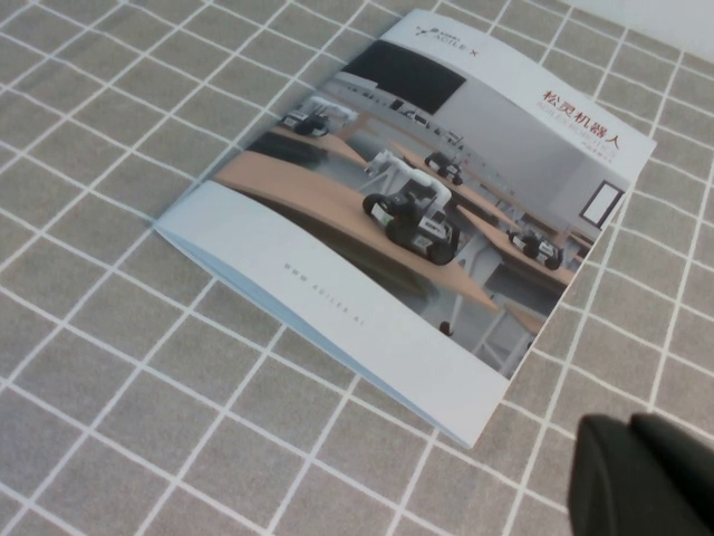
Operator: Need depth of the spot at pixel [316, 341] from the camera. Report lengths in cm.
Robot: ~36.0 centimetres.
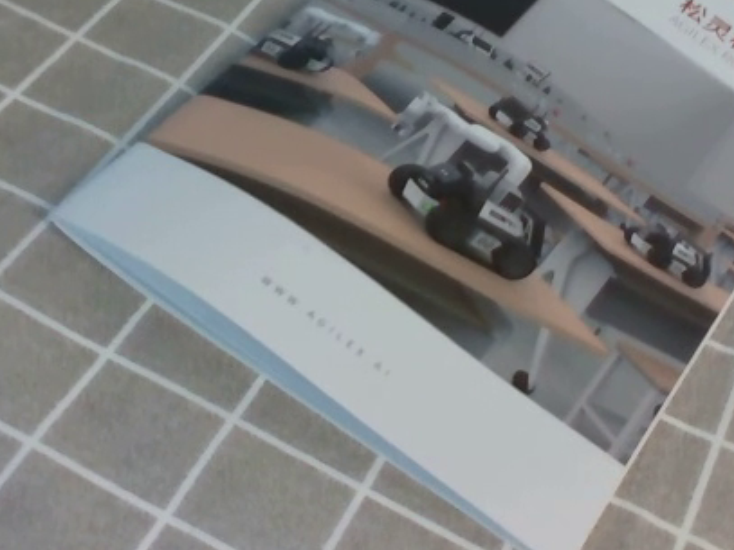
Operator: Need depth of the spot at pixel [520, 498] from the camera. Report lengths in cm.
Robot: ~35.1 centimetres.
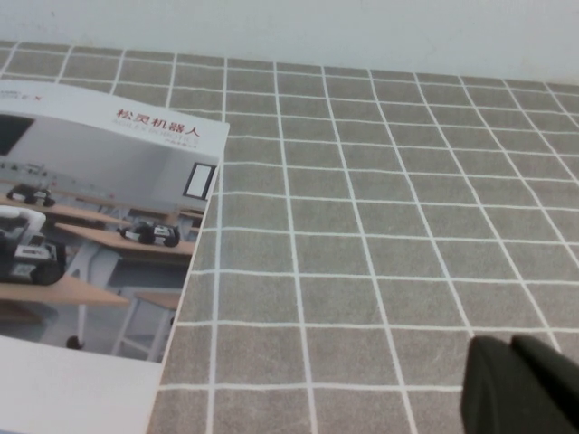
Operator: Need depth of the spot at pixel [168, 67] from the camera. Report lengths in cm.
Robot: ~53.0 centimetres.
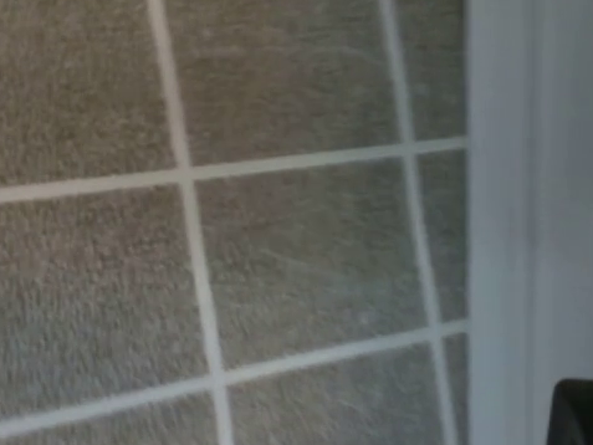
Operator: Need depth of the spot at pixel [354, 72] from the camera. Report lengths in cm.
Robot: ~19.7 centimetres.
